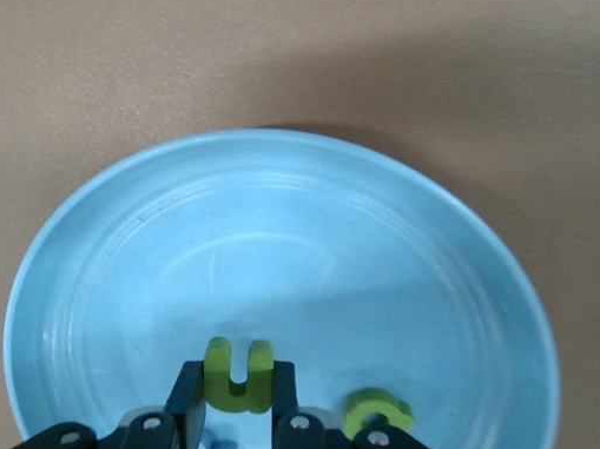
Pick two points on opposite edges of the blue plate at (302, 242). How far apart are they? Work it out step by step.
Physical size ~ 17.9 cm
Edges: (21, 264), (552, 339)
Apparent size = sqrt((552 - 21)**2 + (339 - 264)**2) = 536 px
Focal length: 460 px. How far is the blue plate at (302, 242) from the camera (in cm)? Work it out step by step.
Distance from the camera = focal length * physical size / apparent size = 460 * 17.9 / 536 = 15.4 cm
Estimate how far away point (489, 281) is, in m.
0.149
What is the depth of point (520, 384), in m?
0.157
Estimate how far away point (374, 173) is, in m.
0.142
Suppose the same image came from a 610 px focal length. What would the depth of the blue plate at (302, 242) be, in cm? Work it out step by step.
Distance from the camera = focal length * physical size / apparent size = 610 * 17.9 / 536 = 20.4 cm
